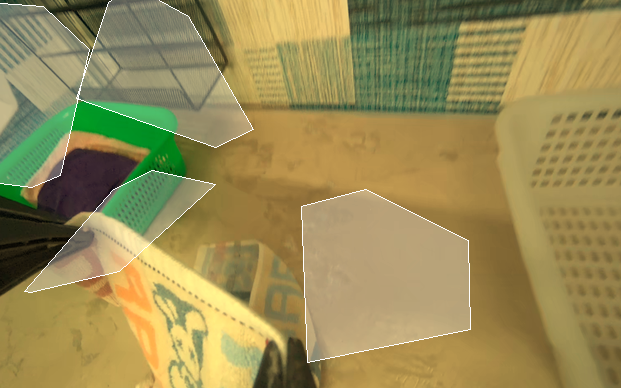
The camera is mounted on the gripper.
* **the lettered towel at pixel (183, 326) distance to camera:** 14cm
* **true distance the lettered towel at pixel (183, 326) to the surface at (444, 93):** 46cm
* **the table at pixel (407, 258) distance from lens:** 33cm
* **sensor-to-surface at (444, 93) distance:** 45cm
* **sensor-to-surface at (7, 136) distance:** 53cm
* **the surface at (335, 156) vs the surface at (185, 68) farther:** the surface at (185, 68)
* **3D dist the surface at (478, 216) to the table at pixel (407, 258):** 9cm
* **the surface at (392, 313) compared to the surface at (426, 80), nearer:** the surface at (392, 313)
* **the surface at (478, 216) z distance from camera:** 34cm
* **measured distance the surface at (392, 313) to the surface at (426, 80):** 33cm
